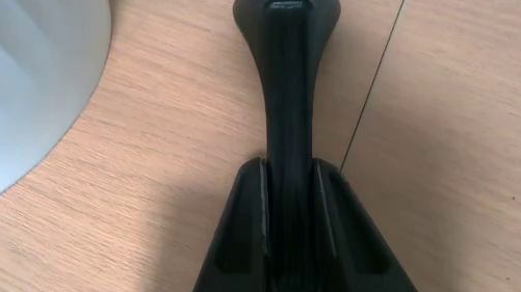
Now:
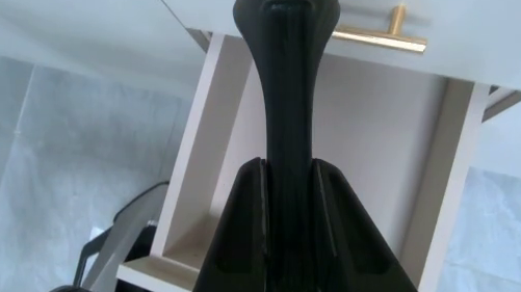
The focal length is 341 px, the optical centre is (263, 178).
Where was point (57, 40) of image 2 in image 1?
out of view
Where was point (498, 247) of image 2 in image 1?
out of view
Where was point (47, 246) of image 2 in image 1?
out of view
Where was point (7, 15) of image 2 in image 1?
out of view
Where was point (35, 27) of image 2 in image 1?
out of view
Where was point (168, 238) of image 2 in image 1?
out of view
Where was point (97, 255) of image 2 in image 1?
out of view
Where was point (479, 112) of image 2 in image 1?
out of view
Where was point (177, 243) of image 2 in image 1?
out of view
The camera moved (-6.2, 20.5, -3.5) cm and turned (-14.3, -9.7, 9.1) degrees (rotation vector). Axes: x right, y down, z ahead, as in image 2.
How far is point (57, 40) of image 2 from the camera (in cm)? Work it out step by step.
Same point in image 1: out of view, so can't triangulate
Depth ≈ 61.4 cm
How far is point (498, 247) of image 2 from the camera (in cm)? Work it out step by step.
Same point in image 1: out of view, so can't triangulate
Depth ≈ 85.1 cm
